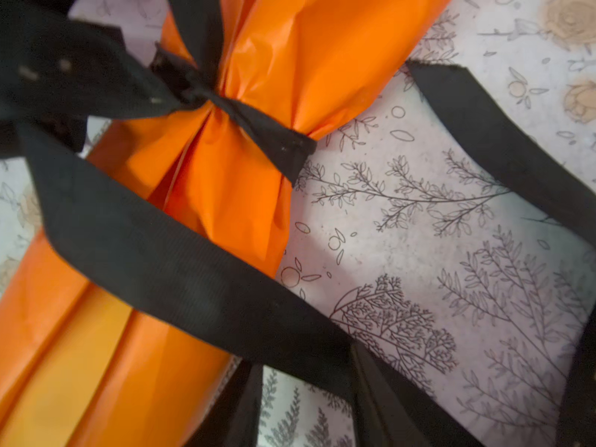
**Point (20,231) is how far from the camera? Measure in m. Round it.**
Depth: 0.14 m.

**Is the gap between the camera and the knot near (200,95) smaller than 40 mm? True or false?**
false

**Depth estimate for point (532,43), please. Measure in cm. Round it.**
11 cm or so.

